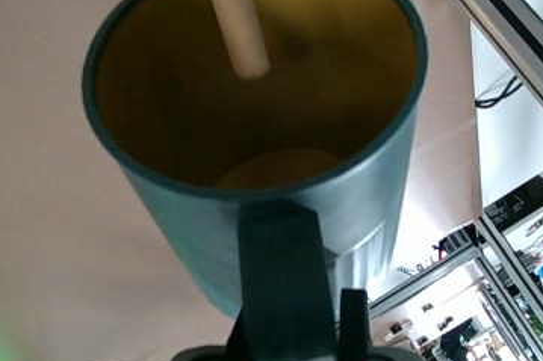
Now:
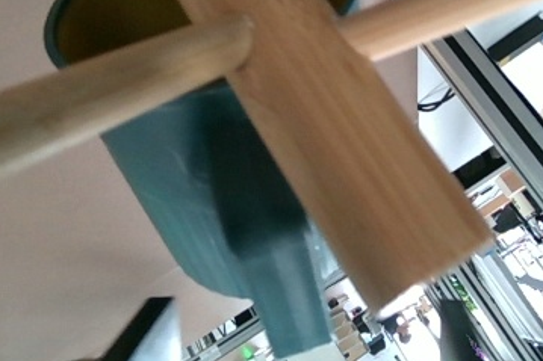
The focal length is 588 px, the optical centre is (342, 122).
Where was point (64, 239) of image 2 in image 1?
[108, 219]
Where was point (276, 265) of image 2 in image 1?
moved
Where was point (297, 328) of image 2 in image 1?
moved
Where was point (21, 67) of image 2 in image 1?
[51, 14]
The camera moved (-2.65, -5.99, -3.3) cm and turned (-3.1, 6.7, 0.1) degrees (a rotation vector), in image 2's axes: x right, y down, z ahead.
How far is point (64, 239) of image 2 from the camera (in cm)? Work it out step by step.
In image 1: (108, 219)
Lens distortion: small
Without the rotation = (108, 219) rotated by (3.1, -6.7, -0.1) degrees = (26, 192)
Disparity in y = 192 - 239 = -47 px
Pixels from centre = 192 - 122 = 70 px
Depth = (focal length * move down - pixels from centre * move ahead) / disparity = (588 * (-5.99) - 70 * (-3.3)) / (-47) = (-3522.12 - (-231)) / (-47) = -3291.12 / (-47) = 70.0 cm
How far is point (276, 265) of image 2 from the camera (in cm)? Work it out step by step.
In image 1: it moved, so can't triangulate
Depth by eye ≈ 13.7 cm
